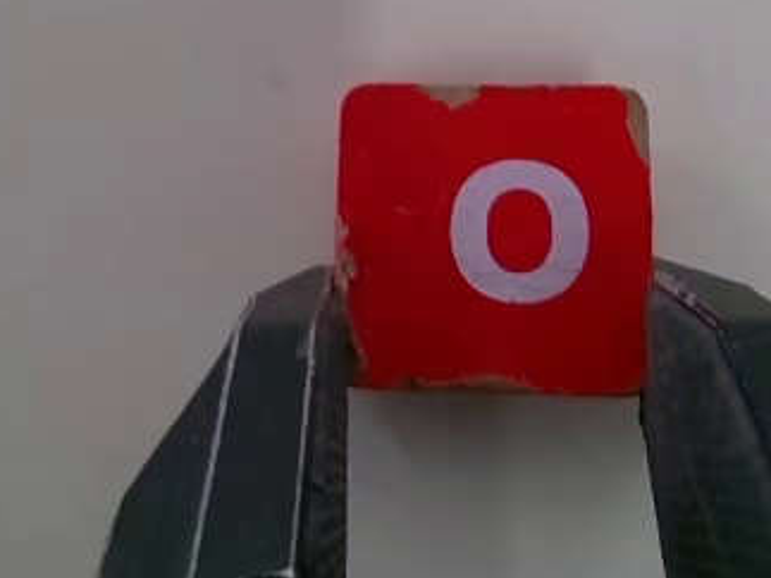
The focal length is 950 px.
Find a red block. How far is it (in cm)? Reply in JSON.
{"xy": [495, 204], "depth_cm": 9.7}
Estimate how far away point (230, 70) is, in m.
0.104
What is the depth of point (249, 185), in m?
0.101
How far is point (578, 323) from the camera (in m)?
0.095
